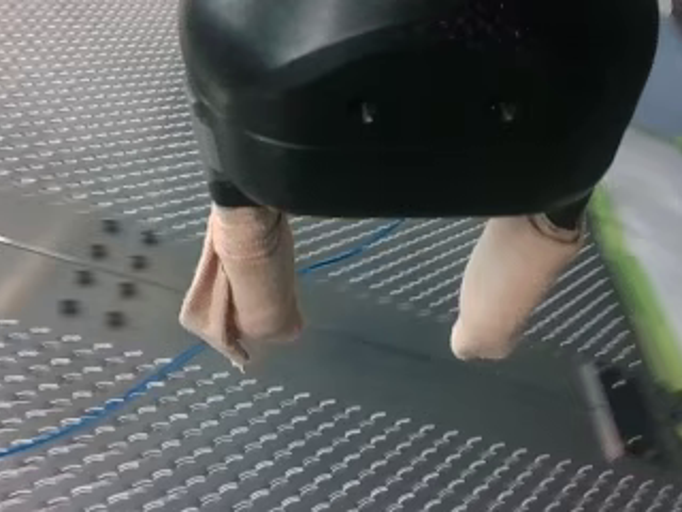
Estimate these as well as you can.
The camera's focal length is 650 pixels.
the spot at 205,190 depth estimate	0.595 meters
the spot at 408,459 z-depth	0.454 meters
distance camera to the spot at 248,417	0.432 meters
distant one of the spot at 606,188, the spot at 107,404	the spot at 606,188
